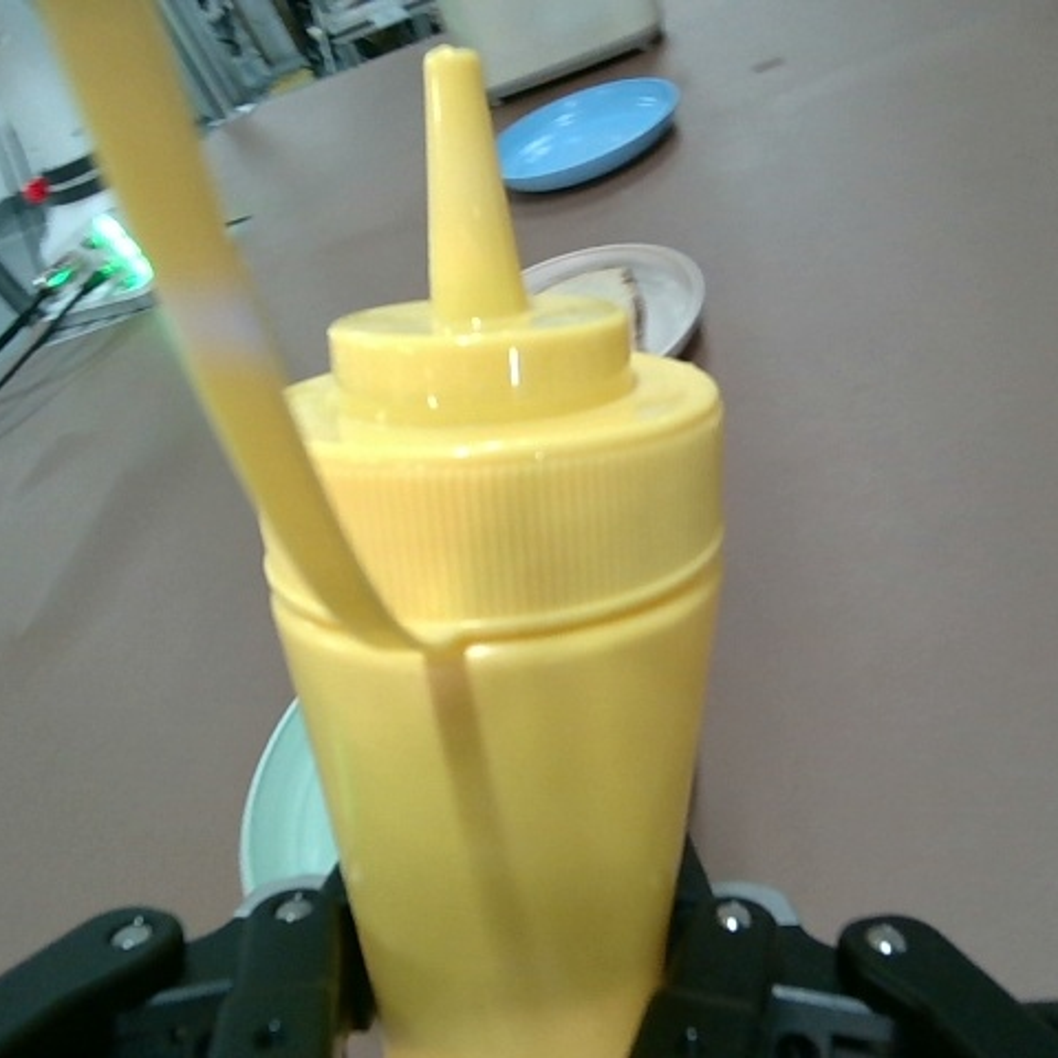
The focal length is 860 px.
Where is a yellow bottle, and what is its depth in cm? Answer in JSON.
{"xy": [521, 468], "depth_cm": 7.0}
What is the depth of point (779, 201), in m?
0.640
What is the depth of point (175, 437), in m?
0.698
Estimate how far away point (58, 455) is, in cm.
75.1
